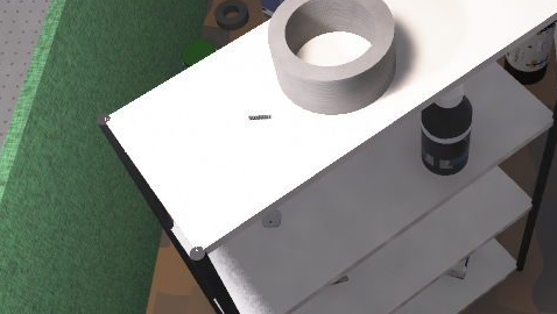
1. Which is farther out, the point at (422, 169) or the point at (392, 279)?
point at (392, 279)
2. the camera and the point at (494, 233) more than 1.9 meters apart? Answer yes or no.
No.
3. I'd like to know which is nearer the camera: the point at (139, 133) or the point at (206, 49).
point at (139, 133)
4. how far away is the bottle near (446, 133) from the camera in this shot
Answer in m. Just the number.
0.778
